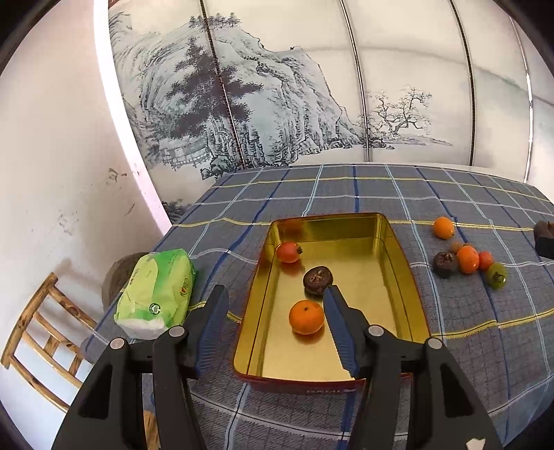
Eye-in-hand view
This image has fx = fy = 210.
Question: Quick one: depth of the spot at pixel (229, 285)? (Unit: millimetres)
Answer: 277 millimetres

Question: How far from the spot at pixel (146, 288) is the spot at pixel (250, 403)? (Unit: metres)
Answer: 0.188 metres

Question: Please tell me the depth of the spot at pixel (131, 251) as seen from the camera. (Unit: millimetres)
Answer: 874 millimetres

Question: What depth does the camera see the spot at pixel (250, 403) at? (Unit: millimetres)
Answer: 160 millimetres

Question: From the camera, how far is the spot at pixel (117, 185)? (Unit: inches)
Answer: 31.0 inches

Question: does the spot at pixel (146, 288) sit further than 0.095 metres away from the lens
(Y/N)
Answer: Y

